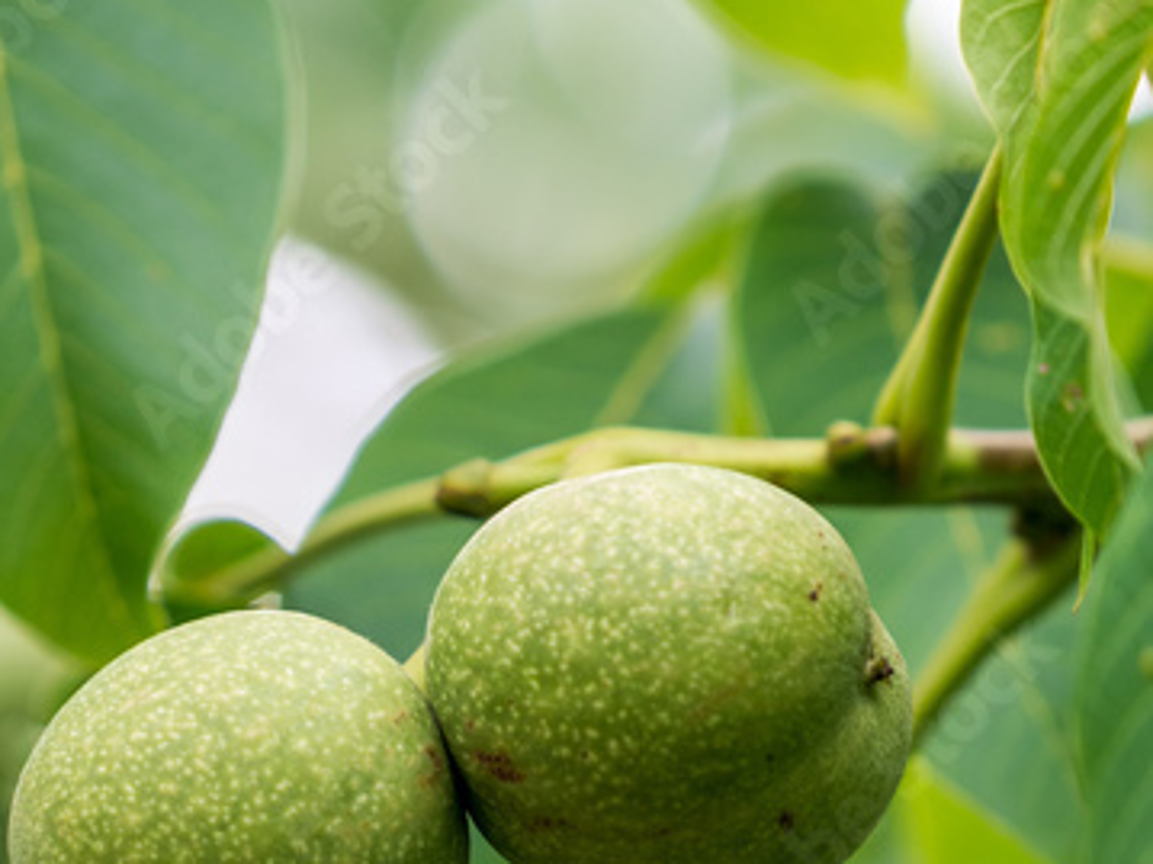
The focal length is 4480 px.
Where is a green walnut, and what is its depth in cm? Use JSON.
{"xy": [669, 688], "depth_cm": 39.0}
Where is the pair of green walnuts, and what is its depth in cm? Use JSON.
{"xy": [512, 721], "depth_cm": 39.5}
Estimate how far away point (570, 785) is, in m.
0.394
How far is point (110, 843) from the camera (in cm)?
39.3
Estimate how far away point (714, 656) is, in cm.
39.0
